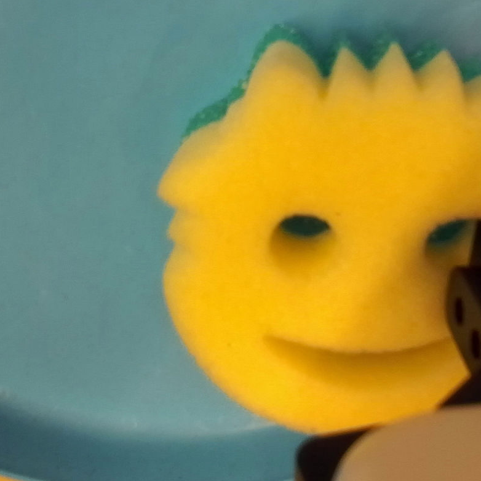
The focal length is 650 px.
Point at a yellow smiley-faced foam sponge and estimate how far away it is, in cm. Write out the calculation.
Position in the image: (326, 186)
Opposite edges: (230, 395), (455, 63)
Apparent size = √((455 - 230)² + (395 - 63)²) = 401 px
Physical size ≈ 9.5 cm
Depth = focal length × physical size / apparent size = 650 × 9.5 / 401 = 15.4 cm
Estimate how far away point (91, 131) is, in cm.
17.1
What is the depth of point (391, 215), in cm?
14.6
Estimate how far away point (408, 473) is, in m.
0.07
